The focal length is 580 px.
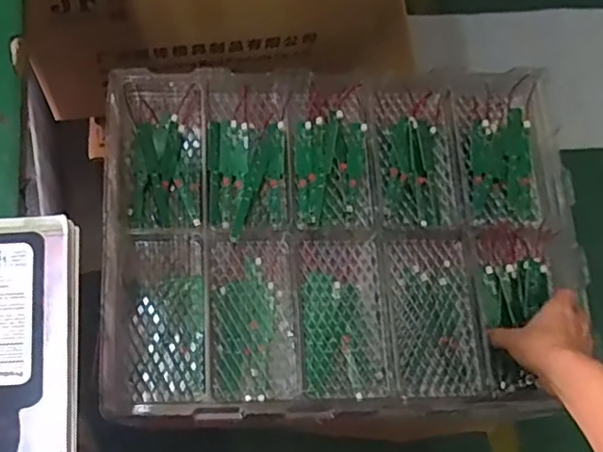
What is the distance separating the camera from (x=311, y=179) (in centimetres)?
73.1

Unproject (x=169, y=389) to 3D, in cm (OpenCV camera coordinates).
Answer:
(-15.1, 18.6, 61.9)

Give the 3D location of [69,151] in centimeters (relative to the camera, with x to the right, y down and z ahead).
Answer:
(-46.3, -14.6, 112.1)

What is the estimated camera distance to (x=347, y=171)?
29.20 inches

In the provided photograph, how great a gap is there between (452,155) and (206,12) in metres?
0.403

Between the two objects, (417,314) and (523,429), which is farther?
(523,429)

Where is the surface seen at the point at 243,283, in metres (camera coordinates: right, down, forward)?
(-0.071, 0.071, 0.677)

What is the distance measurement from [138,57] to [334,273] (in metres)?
0.487

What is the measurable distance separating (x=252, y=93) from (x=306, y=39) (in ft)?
0.792

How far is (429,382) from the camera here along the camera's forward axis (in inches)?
26.20

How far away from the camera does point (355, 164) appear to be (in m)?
0.748

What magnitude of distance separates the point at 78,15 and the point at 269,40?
0.961 feet

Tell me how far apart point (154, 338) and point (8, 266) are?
0.359m

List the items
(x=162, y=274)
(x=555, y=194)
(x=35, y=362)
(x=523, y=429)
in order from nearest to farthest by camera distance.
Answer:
1. (x=35, y=362)
2. (x=162, y=274)
3. (x=555, y=194)
4. (x=523, y=429)

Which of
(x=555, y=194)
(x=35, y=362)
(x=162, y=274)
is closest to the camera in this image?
(x=35, y=362)

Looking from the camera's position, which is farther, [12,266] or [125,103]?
[125,103]

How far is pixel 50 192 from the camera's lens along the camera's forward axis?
1.042 metres

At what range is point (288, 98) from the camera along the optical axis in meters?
0.774

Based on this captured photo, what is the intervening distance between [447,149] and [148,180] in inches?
14.85

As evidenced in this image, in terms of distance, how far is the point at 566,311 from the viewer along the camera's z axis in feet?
2.042

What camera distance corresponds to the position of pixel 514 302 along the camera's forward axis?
704 mm

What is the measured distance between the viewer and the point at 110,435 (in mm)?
922

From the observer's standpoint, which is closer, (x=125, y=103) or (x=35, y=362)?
(x=35, y=362)
